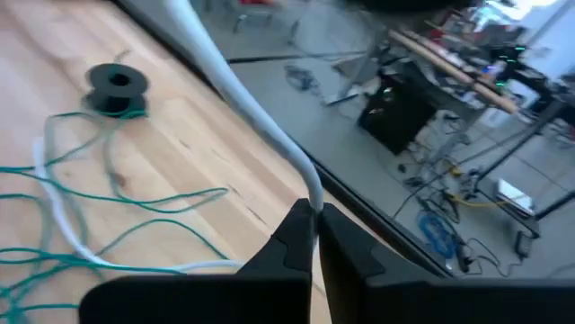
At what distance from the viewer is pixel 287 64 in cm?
285.3

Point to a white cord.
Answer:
[236, 94]

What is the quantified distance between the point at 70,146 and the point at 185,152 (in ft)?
0.388

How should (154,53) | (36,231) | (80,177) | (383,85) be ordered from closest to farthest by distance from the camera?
(36,231)
(80,177)
(154,53)
(383,85)

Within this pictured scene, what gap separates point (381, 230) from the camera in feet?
1.330

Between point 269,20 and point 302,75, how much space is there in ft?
3.831

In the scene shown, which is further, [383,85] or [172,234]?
[383,85]

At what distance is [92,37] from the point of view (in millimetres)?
461

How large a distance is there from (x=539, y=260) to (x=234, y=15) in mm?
3540

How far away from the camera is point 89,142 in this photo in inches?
12.42

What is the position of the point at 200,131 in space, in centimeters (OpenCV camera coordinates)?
(-12.4, -4.5, 40.8)

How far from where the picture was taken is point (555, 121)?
2.073m

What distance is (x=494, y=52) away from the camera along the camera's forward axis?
204.6 centimetres

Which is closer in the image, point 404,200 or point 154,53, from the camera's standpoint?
point 154,53

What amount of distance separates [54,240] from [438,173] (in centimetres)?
265.8

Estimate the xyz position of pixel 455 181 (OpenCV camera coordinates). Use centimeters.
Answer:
(144.6, 15.4, 249.8)

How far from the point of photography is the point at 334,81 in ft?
10.017

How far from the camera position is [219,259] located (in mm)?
283
